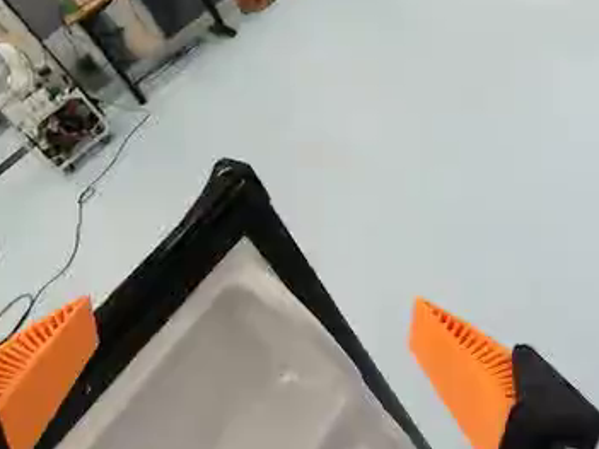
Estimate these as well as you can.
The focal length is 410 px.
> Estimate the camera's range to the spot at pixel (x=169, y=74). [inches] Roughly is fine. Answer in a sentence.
Looking through the camera, the spot at pixel (x=169, y=74) is about 124 inches away.
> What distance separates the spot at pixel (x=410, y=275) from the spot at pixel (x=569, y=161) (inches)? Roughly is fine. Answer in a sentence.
The vector from the spot at pixel (x=410, y=275) to the spot at pixel (x=569, y=161) has a length of 21 inches.
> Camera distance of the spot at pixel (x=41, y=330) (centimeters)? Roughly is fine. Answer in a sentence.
The distance from the camera to the spot at pixel (x=41, y=330) is 14 centimeters.
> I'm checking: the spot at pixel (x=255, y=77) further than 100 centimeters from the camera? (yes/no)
Yes
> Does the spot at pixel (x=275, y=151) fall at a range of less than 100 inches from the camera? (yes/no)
Yes
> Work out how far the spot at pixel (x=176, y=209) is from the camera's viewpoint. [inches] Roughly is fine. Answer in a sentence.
From the lens, the spot at pixel (x=176, y=209) is about 71 inches away.
